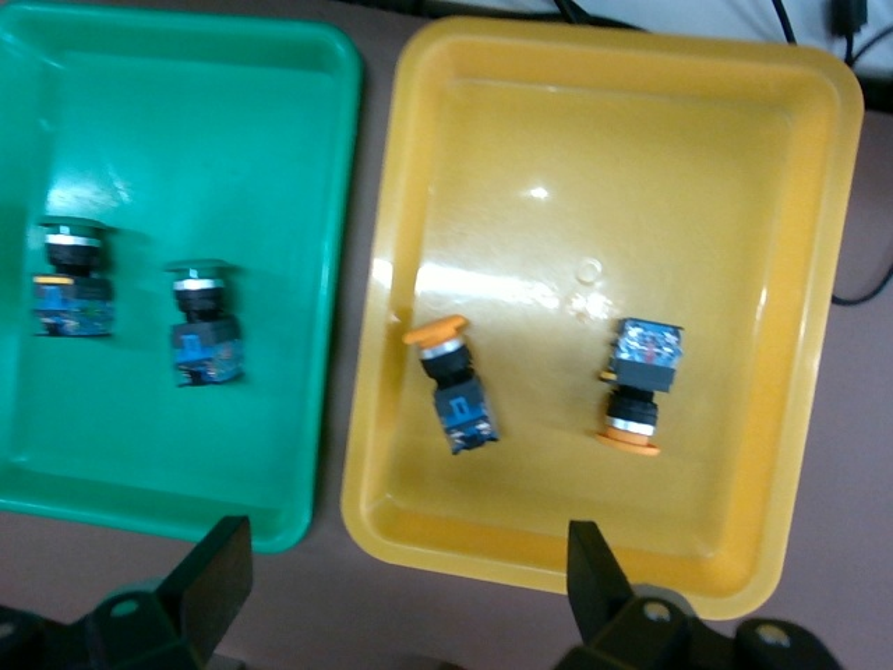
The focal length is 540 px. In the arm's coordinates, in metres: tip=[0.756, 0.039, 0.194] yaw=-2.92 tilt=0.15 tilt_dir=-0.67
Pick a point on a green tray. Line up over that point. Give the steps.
Green tray: at (190, 131)
Going straight down, the gripper lands at: (454, 438)
Offset right in the picture: about -0.178 m
Offset up in the picture: about 0.201 m
Picture right, in the arm's axes = (cos(yaw), sin(yaw)) = (cos(-2.92), sin(-2.92)) = (-0.976, -0.220)
Picture up, in the arm's axes = (-sin(yaw), cos(yaw)) = (0.220, -0.976)
Move = offset right * picture right + offset up * picture up = -0.178 * (-0.976, -0.220) + 0.201 * (0.220, -0.976) = (0.218, -0.157) m
Goal = tip + move = (0.756, 0.039) + (0.218, -0.157) = (0.974, -0.118) m
Length of the move = sqrt(0.218^2 + (-0.157)^2) = 0.269 m
Lined up to begin with (within 0.02 m)? 0.269 >= 0.02, so no
